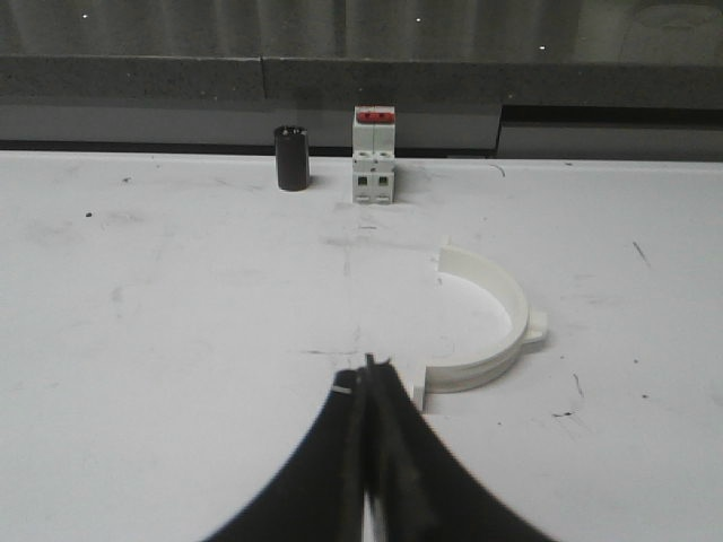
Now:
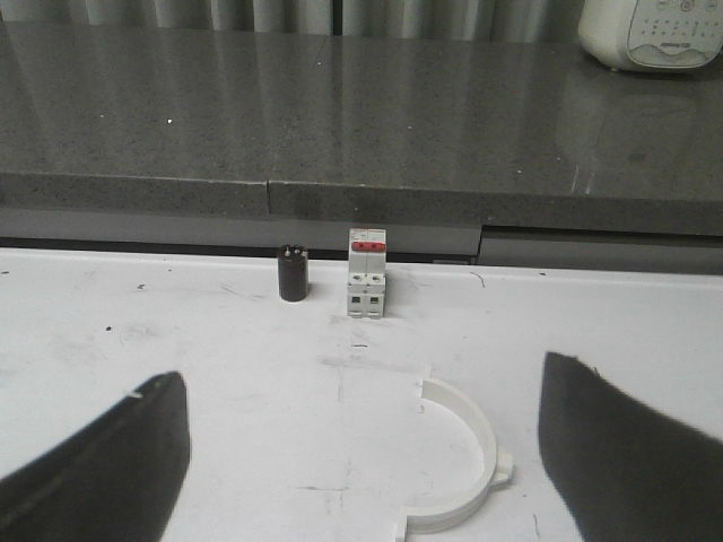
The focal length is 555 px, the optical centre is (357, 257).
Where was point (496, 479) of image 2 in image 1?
[528, 336]
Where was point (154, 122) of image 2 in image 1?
[140, 19]
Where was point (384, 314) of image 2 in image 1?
[394, 200]
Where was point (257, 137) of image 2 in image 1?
[251, 28]
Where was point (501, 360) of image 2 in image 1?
[526, 238]
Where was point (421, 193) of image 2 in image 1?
[434, 67]
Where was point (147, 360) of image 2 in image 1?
[130, 242]
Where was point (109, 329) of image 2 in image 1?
[89, 215]
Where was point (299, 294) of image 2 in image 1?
[300, 181]
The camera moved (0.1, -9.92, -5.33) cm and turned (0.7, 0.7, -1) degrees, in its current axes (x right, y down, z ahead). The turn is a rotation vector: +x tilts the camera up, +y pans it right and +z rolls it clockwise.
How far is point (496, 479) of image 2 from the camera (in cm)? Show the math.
Match in image 1: (528, 336)
Lens distortion: small
Corrected for the turn = (528, 336) rotated by (-0.7, -0.7, 1) degrees = (519, 346)
Shift in y = 346 − 479 = -133 px
Pixels from centre = 346 − 257 = 89 px
Depth = (focal length × move down − pixels from centre × move ahead) / shift = (555 × (-9.92) − 89 × (-5.33)) / (-133) = (-5505.6 − (-474.37)) / (-133) = -5031.23 / (-133) = 37.8 cm
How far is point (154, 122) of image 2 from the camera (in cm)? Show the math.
Match in image 1: (140, 19)
Lens distortion: small
Corrected for the turn = (140, 19) rotated by (-0.7, -0.7, 1) degrees = (137, 22)
Shift in y = 22 − 122 = -100 px
Pixels from centre = 22 − 257 = -235 px
Depth = (focal length × move down − pixels from centre × move ahead) / shift = (555 × (-9.92) − (-235) × (-5.33)) / (-100) = (-5505.6 − 1252.55) / (-100) = -6758.15 / (-100) = 67.6 cm
